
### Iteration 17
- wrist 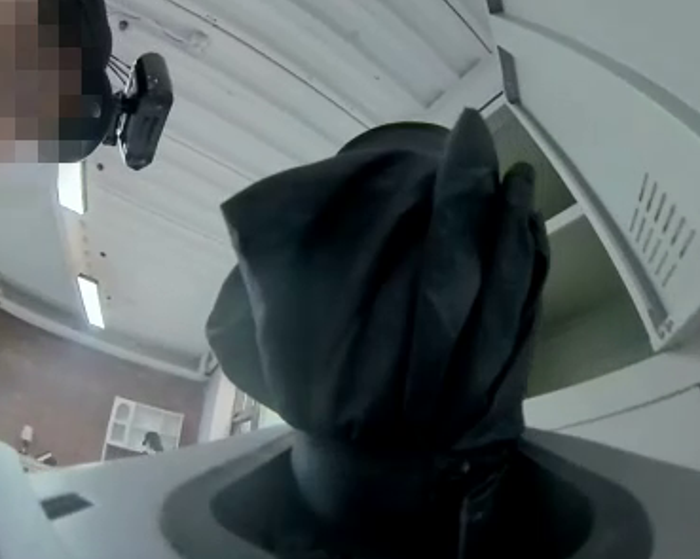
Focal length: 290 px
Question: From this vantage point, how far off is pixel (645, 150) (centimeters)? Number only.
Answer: 10.8

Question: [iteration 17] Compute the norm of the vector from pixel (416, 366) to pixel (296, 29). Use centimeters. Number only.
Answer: 157.0


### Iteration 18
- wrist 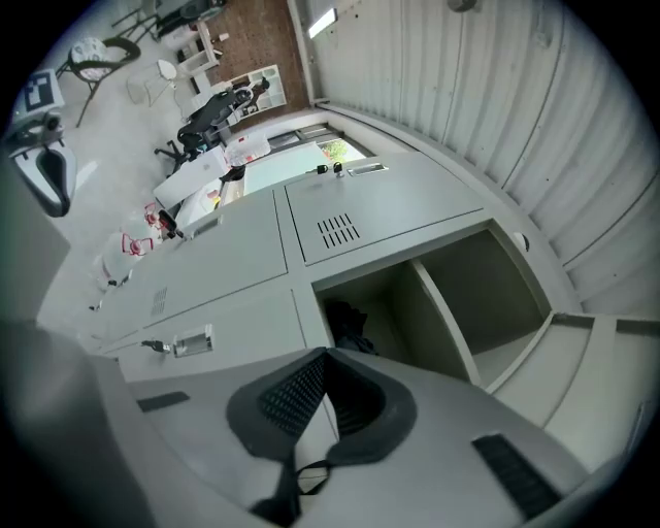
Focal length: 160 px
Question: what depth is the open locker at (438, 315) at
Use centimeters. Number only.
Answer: 23.3

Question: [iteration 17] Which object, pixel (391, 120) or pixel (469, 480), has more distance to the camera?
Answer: pixel (391, 120)

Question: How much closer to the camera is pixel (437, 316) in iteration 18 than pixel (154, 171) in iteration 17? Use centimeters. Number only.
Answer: 147.2

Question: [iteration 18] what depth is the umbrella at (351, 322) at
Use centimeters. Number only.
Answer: 31.8

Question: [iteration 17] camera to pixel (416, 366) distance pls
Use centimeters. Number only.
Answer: 6.6

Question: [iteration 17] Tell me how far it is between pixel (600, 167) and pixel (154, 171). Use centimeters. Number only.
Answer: 223.4

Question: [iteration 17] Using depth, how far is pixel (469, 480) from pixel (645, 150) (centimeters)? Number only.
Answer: 20.3

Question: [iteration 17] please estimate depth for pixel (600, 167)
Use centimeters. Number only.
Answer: 18.0

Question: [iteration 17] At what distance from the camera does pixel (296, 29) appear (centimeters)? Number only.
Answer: 108.1

